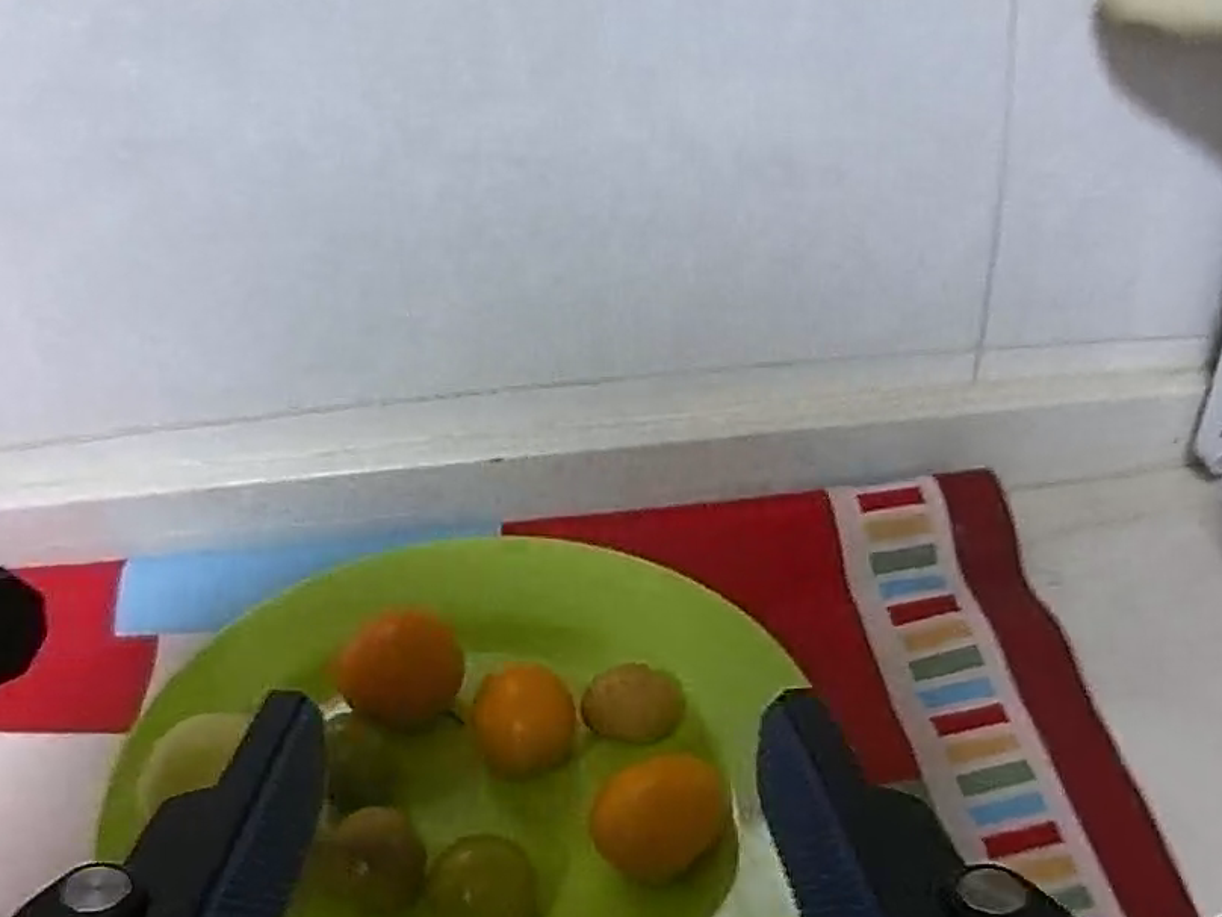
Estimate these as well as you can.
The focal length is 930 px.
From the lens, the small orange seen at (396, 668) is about twenty-seven centimetres away.
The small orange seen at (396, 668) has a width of four centimetres.
